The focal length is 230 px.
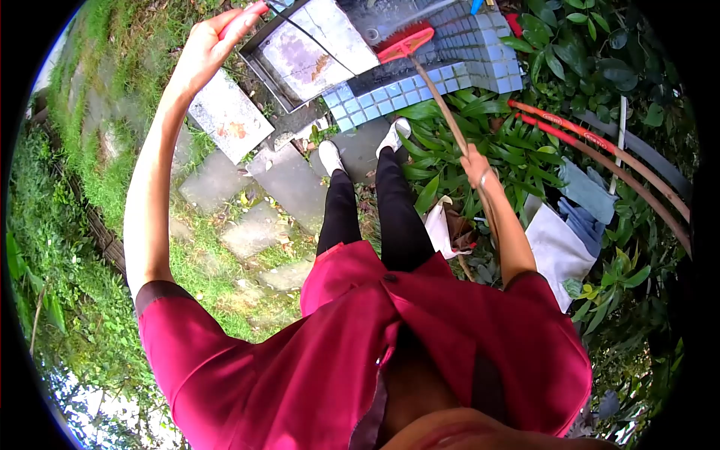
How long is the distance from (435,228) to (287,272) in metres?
1.237

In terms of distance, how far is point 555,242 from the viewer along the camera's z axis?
51.3 centimetres

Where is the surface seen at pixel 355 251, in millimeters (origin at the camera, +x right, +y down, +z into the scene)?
(-7, 62, 531)

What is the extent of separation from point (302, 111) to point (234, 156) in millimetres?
476

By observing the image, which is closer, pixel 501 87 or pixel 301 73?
pixel 501 87

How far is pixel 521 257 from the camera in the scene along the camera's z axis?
1.080 feet

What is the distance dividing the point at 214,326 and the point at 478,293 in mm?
295

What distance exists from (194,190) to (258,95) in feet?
2.602

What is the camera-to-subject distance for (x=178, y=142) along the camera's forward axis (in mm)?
1052

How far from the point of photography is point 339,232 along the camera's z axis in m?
0.672

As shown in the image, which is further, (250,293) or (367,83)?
(250,293)

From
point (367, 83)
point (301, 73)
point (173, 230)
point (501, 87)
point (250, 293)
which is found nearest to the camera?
point (501, 87)

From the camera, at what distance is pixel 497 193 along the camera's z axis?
378 mm

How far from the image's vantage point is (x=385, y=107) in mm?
704

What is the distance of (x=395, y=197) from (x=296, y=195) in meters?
0.717

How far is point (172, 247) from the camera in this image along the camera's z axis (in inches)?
59.25

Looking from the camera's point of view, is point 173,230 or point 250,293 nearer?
point 173,230

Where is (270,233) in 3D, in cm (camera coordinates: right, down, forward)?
(-58.5, 5.5, 144.2)

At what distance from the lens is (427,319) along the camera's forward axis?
19.3 cm

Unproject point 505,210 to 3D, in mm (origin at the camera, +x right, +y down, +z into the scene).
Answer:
(275, -27, 366)

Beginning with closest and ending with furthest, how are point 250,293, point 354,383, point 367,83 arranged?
1. point 354,383
2. point 367,83
3. point 250,293

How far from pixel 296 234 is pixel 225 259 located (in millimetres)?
722

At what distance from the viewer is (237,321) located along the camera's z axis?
222.8 cm
